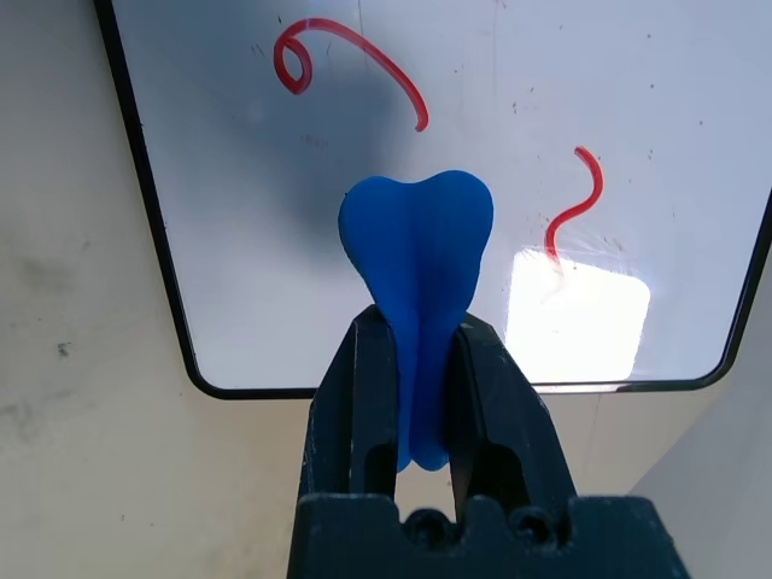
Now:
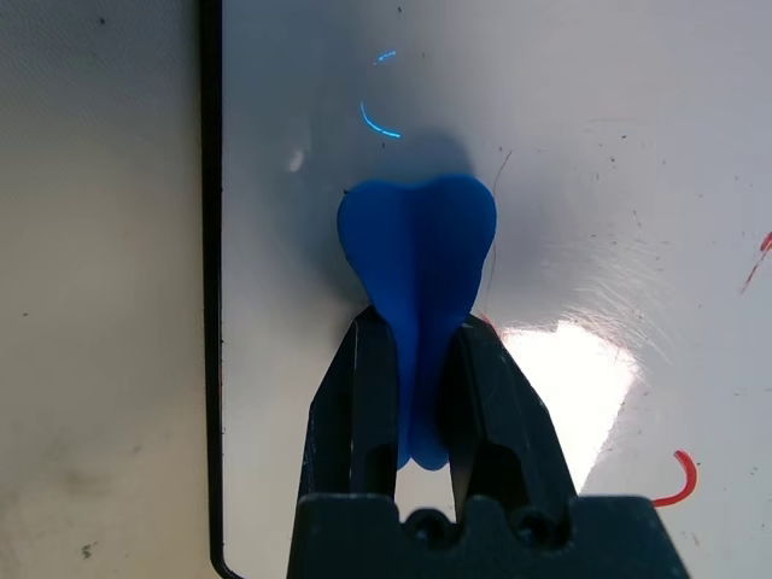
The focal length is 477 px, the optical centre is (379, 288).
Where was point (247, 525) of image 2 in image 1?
[225, 345]
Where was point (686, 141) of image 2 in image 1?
out of view
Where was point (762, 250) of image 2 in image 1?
out of view
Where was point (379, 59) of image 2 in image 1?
out of view
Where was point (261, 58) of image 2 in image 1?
out of view
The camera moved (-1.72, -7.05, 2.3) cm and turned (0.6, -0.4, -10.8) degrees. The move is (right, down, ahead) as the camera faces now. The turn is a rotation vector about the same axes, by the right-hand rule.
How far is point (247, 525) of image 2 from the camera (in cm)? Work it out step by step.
Match in image 1: (225, 345)
Lens distortion: small
Without the rotation = (225, 345) rotated by (-0.6, 0.4, 10.8) degrees = (220, 320)
Parallax in y = 320 - 525 = -205 px
Pixels from centre = 320 - 288 = 32 px
Depth = (focal length * move down - pixels from centre * move ahead) / parallax = (477 * (-7.05) - 32 * 2.3) / (-205) = (-3362.85 - 73.6) / (-205) = -3436.45 / (-205) = 16.8 cm
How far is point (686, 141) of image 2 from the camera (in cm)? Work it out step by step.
Match in image 1: out of view, so can't triangulate
Depth ≈ 11.0 cm
